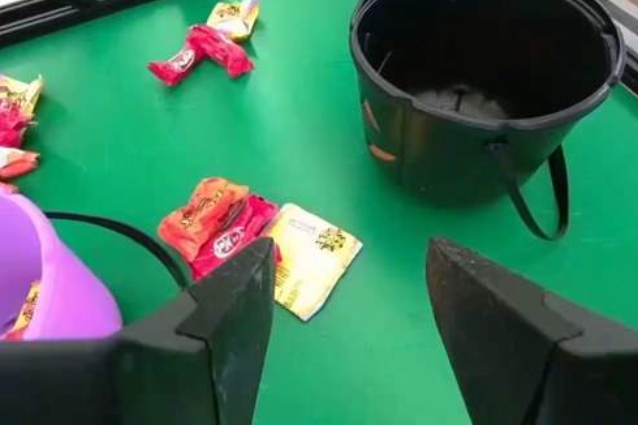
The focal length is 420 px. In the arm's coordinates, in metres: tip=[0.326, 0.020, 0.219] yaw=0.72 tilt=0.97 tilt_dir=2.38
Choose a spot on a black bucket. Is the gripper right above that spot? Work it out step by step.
Black bucket: at (486, 42)
Spot straight below the gripper: (367, 397)
Offset right in the image ~ 0.127 m
Offset up in the image ~ 0.270 m
Image right, in the arm's axes = (cos(yaw), sin(yaw)) = (cos(0.72), sin(0.72)) = (0.752, 0.659)
Image up, in the arm's axes = (-sin(yaw), cos(yaw)) = (-0.659, 0.752)
Move = offset right * image right + offset up * image up = 0.127 * (0.752, 0.659) + 0.270 * (-0.659, 0.752) = (-0.082, 0.287) m
Goal = tip + move = (0.326, 0.020) + (-0.082, 0.287) = (0.244, 0.307) m
Distance to move = sqrt((-0.082)**2 + 0.287**2) = 0.298 m
Lined up (within 0.02 m)? 0.298 >= 0.02, so no
